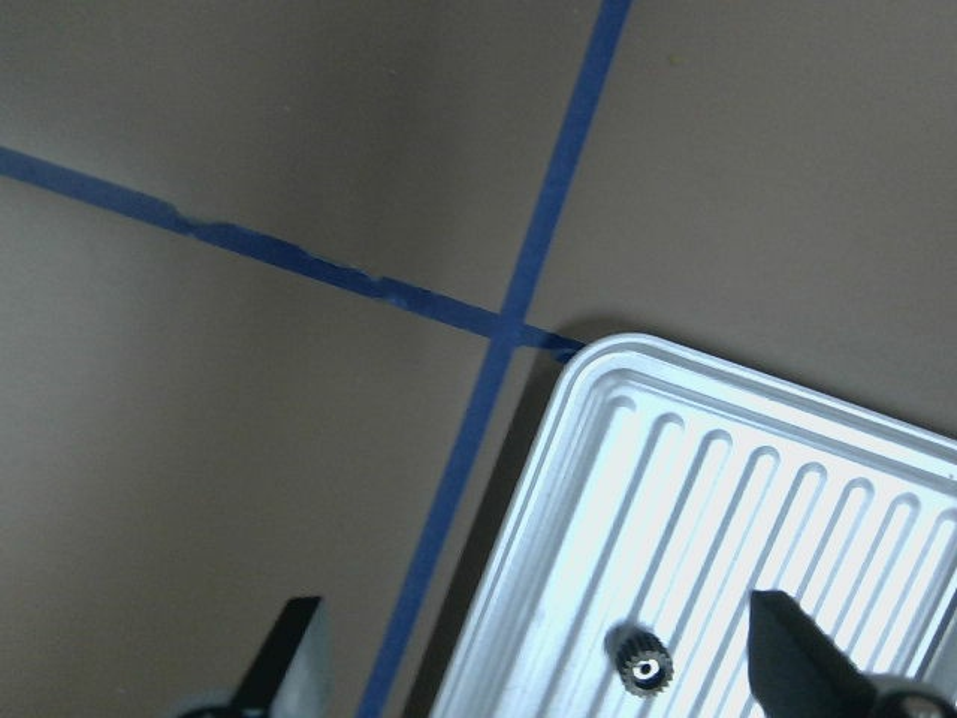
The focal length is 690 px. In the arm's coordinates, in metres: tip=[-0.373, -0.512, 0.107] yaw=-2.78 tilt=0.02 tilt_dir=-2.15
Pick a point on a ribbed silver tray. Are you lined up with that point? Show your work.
Ribbed silver tray: pixel (690, 482)
Where the gripper would land: (510, 485)
Error right in the picture ≈ 0.070 m
Error up in the picture ≈ 0.000 m
Picture right, in the arm's axes = (cos(yaw), sin(yaw)) = (cos(-2.78), sin(-2.78)) = (-0.935, -0.354)
Picture up, in the arm's axes = (-sin(yaw), cos(yaw)) = (0.354, -0.935)
Move = error right * picture right + error up * picture up = 0.070 * (-0.935, -0.354) + 0.000 * (0.354, -0.935) = (-0.065, -0.025) m
New position = tip + move = (-0.373, -0.512) + (-0.065, -0.025) = (-0.438, -0.537) m
Length of the move = sqrt((-0.065)^2 + (-0.025)^2) = 0.070 m
Lined up (within 0.02 m)? 0.070 >= 0.02, so no
